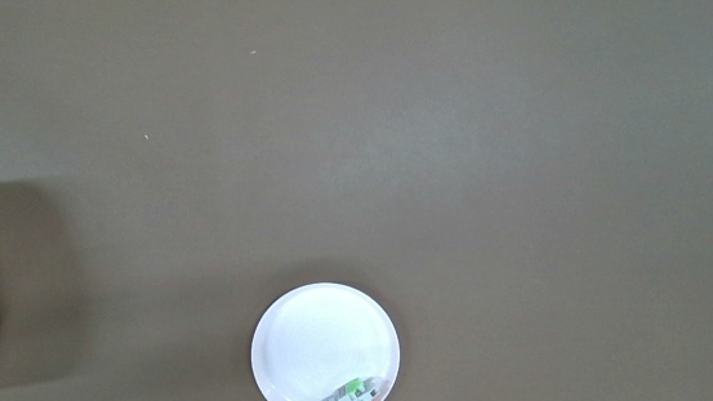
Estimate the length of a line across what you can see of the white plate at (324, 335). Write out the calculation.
Actual span ≈ 18.3 cm
Edges: (255, 378), (392, 325)
Span in the image = sqrt((392 - 255)^2 + (378 - 325)^2) = 147 px
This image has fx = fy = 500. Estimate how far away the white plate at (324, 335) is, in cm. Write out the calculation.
Distance from the camera = focal length * actual span / span in the image = 500 * 18.3 / 147 = 62.2 cm
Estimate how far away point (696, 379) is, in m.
0.642
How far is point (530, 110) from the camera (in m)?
0.613
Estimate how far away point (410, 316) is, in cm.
63.3
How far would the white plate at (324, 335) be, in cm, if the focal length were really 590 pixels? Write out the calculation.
Distance from the camera = focal length * actual span / span in the image = 590 * 18.3 / 147 = 73.4 cm
